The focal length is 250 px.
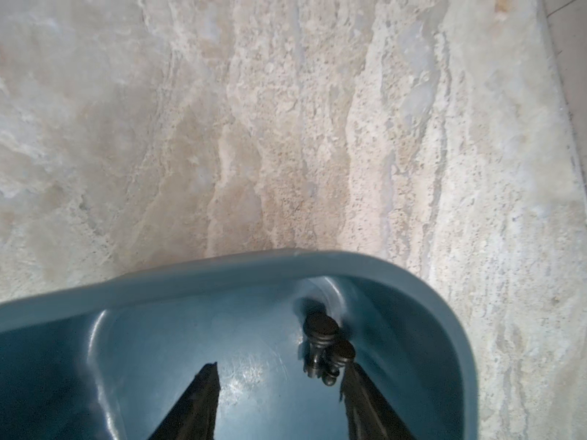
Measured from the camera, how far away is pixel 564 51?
14.9cm

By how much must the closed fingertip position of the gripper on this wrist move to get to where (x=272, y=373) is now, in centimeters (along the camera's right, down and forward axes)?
(-0.6, 2.3, 4.1)

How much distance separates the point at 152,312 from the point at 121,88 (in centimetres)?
9.8

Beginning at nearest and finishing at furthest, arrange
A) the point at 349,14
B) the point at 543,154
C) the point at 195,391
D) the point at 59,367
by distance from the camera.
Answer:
the point at 195,391 < the point at 59,367 < the point at 349,14 < the point at 543,154

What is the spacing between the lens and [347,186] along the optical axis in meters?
0.132

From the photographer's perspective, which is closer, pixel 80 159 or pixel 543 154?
pixel 80 159

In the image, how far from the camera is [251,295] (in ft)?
0.411

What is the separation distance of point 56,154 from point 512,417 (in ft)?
1.003

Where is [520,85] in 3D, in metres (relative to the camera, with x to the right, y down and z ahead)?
(0.122, -0.068, 0.147)

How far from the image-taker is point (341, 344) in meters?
0.127

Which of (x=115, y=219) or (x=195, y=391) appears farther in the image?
(x=115, y=219)

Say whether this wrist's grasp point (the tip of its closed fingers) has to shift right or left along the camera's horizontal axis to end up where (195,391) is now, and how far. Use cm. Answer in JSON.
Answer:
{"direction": "left", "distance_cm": 2.5}

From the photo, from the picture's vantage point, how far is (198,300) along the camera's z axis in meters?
0.121

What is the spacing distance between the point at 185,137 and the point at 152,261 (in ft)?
0.191

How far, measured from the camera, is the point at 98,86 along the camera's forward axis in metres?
0.107

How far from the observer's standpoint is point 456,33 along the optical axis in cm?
13.7

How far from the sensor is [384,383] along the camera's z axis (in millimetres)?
117

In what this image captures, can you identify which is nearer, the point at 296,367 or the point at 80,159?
the point at 80,159

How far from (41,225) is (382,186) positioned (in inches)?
6.52

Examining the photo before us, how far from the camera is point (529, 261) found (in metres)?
0.159

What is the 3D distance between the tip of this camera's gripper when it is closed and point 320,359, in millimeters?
42

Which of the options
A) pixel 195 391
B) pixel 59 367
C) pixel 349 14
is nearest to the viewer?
pixel 195 391

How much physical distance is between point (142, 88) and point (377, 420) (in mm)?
145

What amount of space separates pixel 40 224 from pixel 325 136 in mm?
139

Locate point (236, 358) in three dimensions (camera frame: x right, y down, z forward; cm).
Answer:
(-3.1, 7.0, 12.8)

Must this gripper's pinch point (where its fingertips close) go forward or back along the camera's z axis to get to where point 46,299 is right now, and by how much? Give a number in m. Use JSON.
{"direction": "back", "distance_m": 0.039}

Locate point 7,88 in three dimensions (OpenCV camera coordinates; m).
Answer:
(-0.120, -0.052, 0.100)
